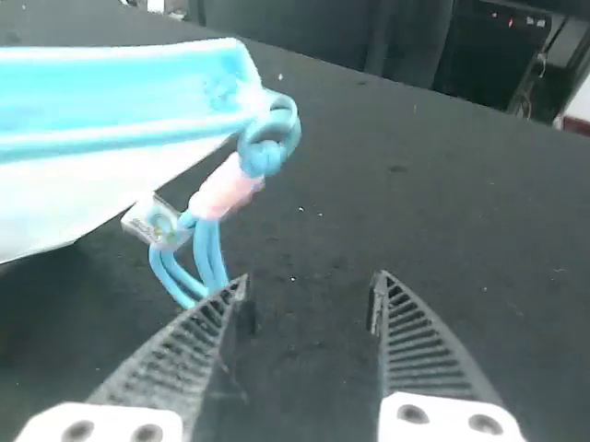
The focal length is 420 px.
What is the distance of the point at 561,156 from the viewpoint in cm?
31.9

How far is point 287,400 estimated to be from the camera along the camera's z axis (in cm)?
21.3

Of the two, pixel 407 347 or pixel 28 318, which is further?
pixel 28 318

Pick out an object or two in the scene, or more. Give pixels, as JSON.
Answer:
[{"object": "pinkish sleeve", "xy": [226, 193]}]

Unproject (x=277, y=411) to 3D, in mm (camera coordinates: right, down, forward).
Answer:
(-6, 98, 210)

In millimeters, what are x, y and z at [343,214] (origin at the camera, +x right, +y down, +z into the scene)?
(37, -1, 287)

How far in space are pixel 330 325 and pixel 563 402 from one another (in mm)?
124

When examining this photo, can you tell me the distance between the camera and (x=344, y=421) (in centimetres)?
20.8

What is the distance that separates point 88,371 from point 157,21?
0.379 meters

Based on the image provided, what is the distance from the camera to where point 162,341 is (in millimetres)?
98

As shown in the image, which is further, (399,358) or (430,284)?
(430,284)

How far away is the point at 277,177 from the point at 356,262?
8.8cm

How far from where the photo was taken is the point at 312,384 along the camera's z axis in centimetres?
21.9

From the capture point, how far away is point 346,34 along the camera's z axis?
624 mm

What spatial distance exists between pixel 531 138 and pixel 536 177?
0.137 feet

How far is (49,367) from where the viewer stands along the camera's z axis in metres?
0.221

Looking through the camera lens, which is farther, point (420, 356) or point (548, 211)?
point (548, 211)

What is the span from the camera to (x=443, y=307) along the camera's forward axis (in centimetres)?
24.6
